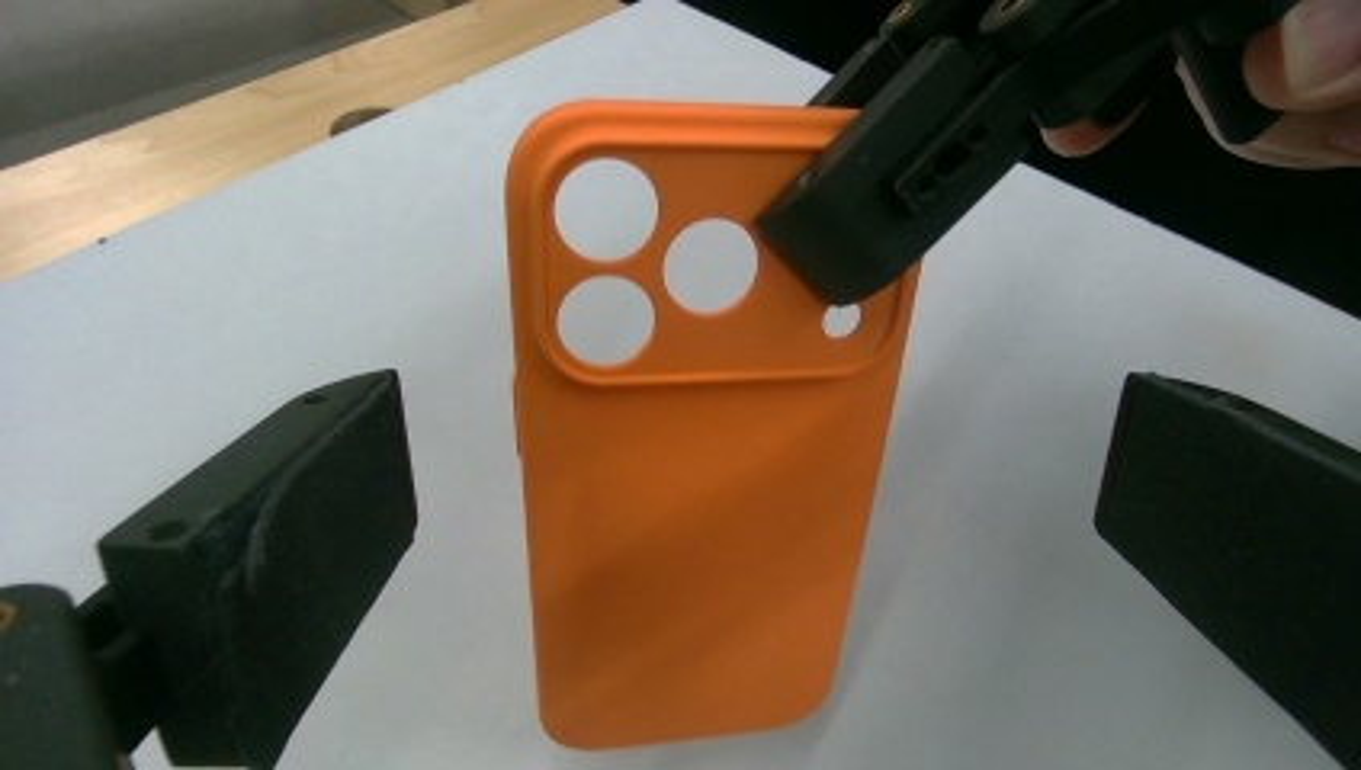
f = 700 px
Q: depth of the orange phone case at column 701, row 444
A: Approx. 0.133 m
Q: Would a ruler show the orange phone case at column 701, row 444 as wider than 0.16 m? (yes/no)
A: No
